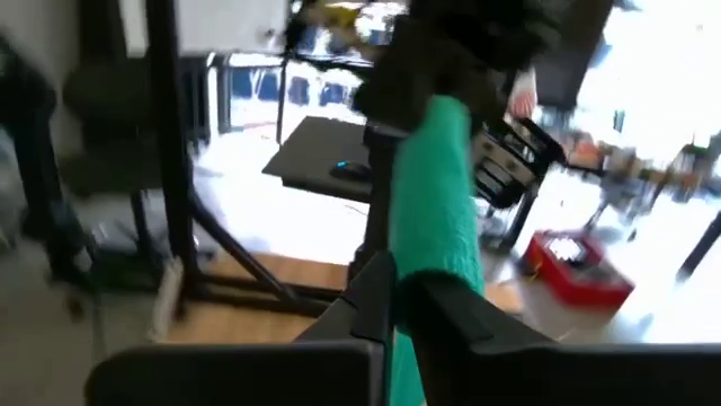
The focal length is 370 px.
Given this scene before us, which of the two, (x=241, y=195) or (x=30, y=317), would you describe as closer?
(x=30, y=317)

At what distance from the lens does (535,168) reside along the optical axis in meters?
0.231

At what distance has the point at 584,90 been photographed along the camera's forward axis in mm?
3136

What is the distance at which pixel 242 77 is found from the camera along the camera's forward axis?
3.225 m

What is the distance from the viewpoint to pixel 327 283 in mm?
854

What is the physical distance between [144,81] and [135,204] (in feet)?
1.868

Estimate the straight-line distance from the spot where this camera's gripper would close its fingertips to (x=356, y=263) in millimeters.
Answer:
628

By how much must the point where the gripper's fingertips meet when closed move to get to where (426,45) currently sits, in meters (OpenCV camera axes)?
(0.020, -0.102, 0.081)

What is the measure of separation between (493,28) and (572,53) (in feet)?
11.038

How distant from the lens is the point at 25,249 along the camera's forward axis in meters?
1.848

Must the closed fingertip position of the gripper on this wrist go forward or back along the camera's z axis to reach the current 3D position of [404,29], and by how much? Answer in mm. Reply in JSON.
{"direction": "forward", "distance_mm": 80}

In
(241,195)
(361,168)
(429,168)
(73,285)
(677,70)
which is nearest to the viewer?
(429,168)

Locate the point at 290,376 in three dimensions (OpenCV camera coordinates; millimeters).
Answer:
(-7, 16, 35)

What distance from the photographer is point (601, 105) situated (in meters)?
3.159

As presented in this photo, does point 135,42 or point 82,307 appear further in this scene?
point 135,42

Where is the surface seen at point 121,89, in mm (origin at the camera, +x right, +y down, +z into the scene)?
(-1091, -508, 1593)

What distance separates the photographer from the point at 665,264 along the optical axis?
9.125ft

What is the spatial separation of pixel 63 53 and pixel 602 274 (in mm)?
3797

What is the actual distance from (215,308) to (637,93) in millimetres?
3703

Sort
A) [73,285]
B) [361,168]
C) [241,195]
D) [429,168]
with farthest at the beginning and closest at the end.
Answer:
[241,195]
[361,168]
[73,285]
[429,168]

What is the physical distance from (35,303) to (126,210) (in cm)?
65.3

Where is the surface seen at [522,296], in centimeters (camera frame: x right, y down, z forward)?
(92.8, 54.8, 217.0)

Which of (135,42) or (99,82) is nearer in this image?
(99,82)

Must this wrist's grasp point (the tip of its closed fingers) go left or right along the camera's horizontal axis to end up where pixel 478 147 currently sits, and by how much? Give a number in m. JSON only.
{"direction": "right", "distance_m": 0.059}

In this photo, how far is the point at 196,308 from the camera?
2.419 feet

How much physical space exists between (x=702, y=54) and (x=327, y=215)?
3.267 metres

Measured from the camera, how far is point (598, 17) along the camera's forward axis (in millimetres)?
2803
